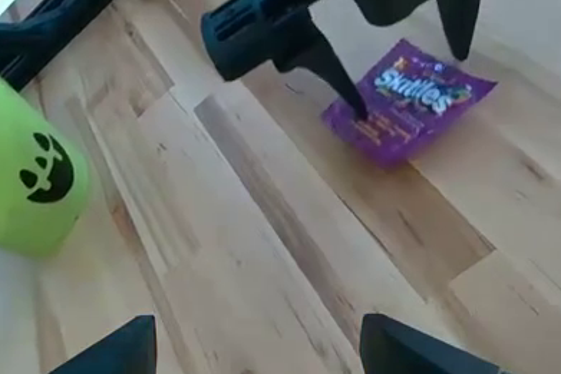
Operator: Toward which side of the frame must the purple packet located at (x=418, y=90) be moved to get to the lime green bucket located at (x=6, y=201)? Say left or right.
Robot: Left
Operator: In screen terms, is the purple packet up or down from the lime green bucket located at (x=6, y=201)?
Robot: Up
